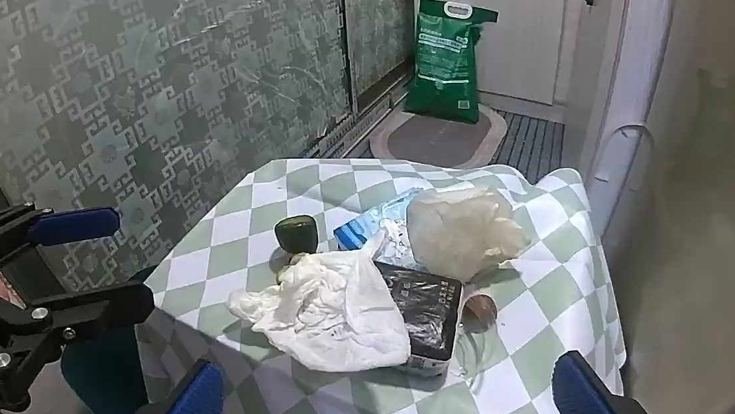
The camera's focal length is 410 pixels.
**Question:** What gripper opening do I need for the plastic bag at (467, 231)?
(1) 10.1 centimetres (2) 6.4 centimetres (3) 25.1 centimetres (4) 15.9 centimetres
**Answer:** (2) 6.4 centimetres

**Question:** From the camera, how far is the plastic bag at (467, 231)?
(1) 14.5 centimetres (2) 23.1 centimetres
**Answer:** (2) 23.1 centimetres

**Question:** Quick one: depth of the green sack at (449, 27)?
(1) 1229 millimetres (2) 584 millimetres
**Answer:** (1) 1229 millimetres

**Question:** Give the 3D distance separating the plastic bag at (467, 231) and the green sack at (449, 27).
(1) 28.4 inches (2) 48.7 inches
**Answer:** (2) 48.7 inches

